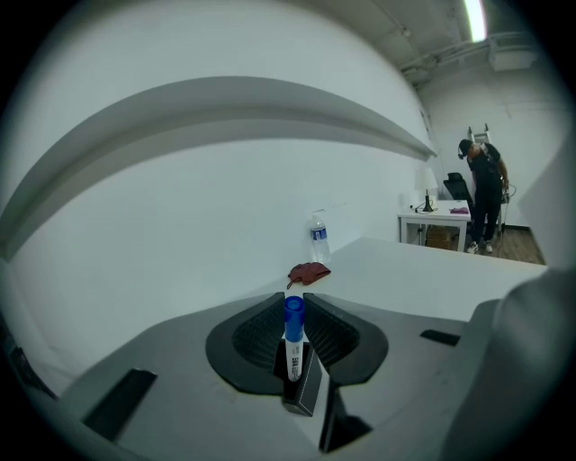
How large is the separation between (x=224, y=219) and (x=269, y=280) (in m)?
0.279

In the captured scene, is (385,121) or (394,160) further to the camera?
(394,160)

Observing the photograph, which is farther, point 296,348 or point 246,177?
point 246,177

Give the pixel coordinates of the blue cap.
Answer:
(294, 309)

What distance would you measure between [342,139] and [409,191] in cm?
103.2

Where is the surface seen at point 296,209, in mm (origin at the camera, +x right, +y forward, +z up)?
(27, 526, 80)

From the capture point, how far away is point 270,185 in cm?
47.0

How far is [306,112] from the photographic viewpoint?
1.646ft

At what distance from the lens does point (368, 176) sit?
0.725 meters

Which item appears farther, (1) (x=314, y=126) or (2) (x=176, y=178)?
(1) (x=314, y=126)

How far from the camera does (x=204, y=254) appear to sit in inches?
15.33

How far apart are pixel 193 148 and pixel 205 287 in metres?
0.459

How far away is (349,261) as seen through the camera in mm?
522

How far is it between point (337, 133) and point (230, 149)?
529 millimetres

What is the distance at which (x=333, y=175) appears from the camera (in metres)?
0.596

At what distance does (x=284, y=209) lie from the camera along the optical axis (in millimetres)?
504

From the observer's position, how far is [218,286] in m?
0.414

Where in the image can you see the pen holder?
[305, 390]

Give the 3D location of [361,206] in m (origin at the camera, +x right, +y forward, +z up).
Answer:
(0.404, 0.707, 0.130)
